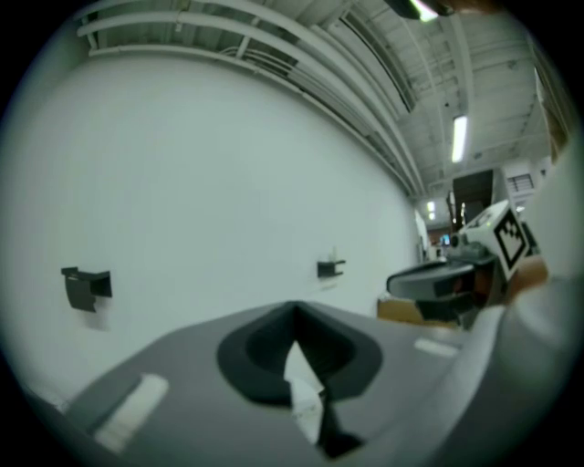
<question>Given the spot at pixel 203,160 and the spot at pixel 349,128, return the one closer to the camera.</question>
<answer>the spot at pixel 203,160</answer>
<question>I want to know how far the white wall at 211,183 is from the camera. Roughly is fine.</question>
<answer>502 millimetres</answer>
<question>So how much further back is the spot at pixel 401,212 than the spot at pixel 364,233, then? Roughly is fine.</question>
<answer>1043 millimetres</answer>
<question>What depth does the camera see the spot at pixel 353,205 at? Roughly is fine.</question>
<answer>1119 millimetres</answer>
